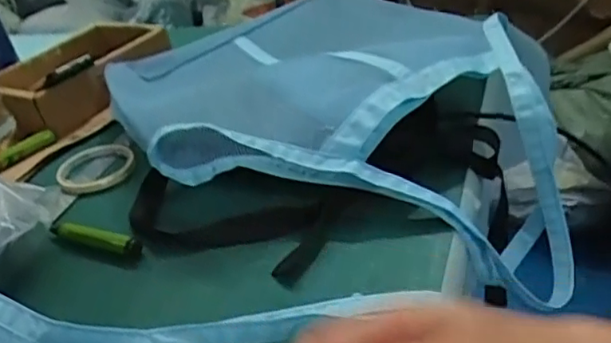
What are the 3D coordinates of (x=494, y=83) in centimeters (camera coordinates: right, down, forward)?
(19.1, -8.9, 61.1)

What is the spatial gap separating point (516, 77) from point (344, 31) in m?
0.394

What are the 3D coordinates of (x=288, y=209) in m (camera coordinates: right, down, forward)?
(-0.016, 0.035, 0.563)

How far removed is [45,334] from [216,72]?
439mm

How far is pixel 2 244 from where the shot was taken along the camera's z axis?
51.2cm

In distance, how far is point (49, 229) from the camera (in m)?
0.608

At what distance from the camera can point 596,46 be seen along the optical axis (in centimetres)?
143.0

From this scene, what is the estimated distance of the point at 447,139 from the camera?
0.616 meters

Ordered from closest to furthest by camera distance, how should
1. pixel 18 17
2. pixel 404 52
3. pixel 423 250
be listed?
pixel 423 250 → pixel 404 52 → pixel 18 17

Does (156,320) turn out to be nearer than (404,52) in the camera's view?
Yes

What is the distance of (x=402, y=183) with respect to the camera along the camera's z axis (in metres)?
0.537

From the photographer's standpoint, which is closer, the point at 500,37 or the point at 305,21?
the point at 500,37

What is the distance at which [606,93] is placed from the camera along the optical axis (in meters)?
1.376

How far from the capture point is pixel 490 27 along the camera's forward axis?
68.5 cm

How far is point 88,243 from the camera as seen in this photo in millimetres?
586

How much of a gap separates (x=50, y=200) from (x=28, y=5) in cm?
194.0

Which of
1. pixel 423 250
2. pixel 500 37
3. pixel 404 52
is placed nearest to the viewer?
pixel 423 250

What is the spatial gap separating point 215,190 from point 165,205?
2.42 inches

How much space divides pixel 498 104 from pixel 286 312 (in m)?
0.323

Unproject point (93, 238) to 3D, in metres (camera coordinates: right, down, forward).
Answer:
(-0.205, 0.065, 0.584)

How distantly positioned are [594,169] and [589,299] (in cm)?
30.7

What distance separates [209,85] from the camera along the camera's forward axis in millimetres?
750

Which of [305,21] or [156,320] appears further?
[305,21]
